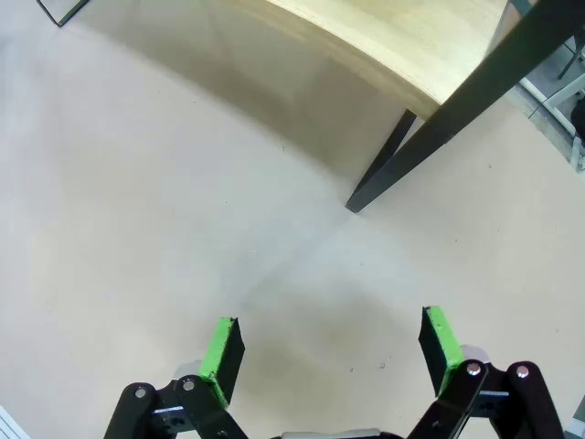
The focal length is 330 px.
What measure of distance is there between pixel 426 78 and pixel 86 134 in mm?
290

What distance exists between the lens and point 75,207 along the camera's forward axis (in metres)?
0.249

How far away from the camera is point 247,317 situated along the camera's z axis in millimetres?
246

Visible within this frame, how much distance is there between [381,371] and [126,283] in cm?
22.1

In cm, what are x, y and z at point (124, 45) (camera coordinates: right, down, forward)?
(-17.5, -18.7, 27.4)

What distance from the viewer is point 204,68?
0.274 m

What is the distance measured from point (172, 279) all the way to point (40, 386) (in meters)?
0.189

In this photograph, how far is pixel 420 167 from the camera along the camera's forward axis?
0.270 meters

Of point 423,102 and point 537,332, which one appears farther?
point 537,332

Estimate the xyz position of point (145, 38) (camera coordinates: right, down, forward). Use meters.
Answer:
(-0.152, -0.192, 0.276)

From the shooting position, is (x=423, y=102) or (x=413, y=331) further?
(x=413, y=331)

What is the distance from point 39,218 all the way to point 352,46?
0.301 meters

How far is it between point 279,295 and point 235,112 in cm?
15.7

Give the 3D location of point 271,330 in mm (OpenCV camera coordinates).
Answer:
(-17, 81, 246)

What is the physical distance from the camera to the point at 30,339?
228 millimetres

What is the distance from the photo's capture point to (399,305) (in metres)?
0.253

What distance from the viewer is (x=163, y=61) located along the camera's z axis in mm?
273

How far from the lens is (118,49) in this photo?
0.273 metres

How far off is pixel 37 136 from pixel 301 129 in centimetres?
26.8

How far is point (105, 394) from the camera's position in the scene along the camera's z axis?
0.228 metres
